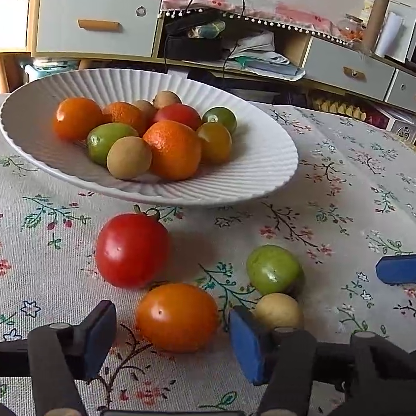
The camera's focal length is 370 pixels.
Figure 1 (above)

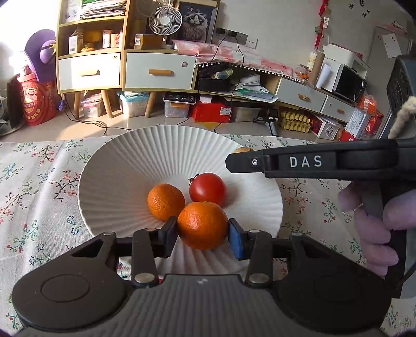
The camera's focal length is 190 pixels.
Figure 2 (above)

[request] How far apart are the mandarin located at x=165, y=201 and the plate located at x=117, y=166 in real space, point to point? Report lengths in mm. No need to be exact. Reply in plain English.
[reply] Looks like 76 millimetres.
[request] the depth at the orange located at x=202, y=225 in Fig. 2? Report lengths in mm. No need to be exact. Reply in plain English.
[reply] It's roughly 125 millimetres from the lens.
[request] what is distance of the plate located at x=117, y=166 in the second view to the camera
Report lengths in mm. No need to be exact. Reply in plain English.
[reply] About 201 millimetres.
